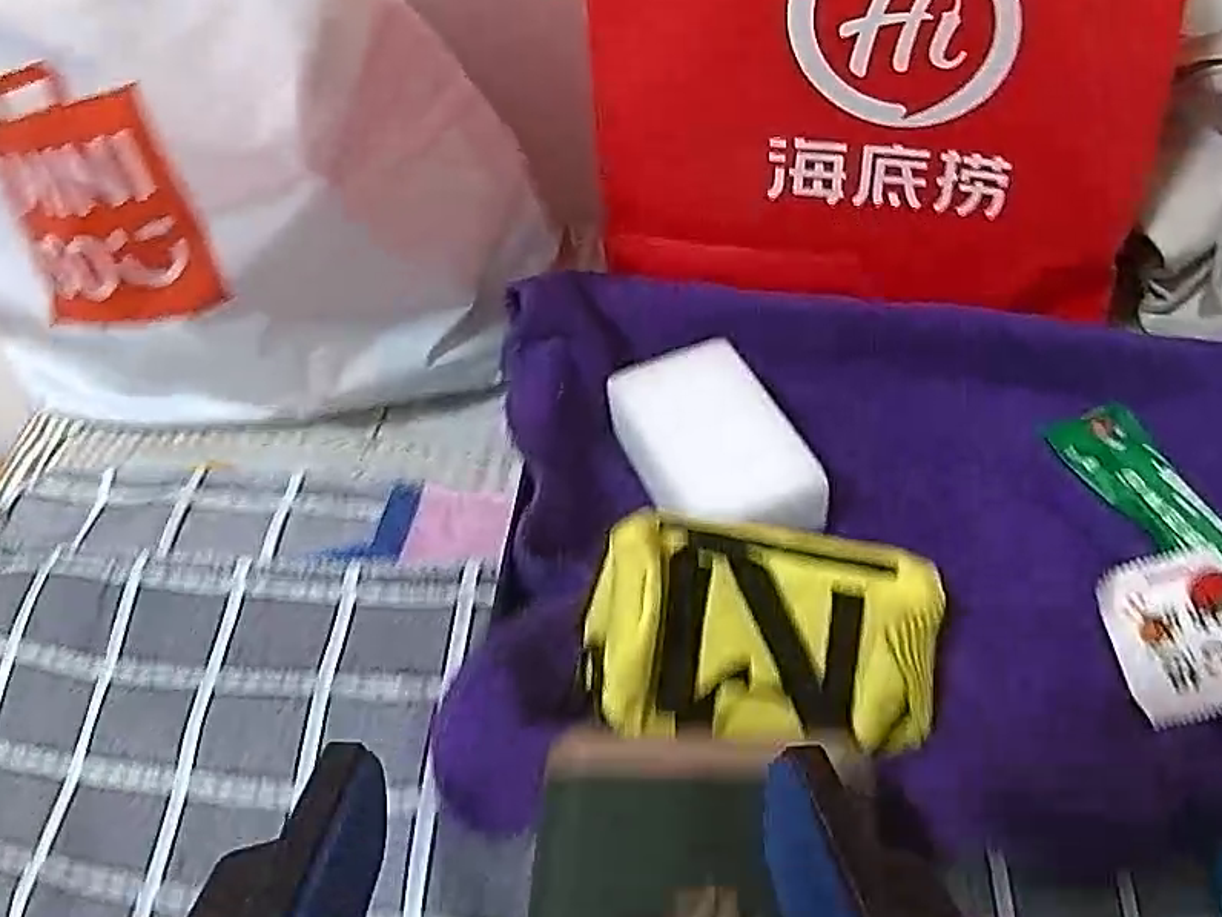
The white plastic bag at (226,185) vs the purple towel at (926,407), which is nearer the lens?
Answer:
white plastic bag
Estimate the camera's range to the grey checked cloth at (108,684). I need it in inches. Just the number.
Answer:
11.8
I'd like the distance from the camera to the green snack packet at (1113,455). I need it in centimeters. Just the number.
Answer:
34.3
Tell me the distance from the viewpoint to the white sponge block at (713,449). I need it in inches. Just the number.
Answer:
12.4
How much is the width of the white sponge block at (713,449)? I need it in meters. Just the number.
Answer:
0.054
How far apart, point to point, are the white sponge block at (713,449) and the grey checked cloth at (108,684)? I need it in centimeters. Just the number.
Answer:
22.6
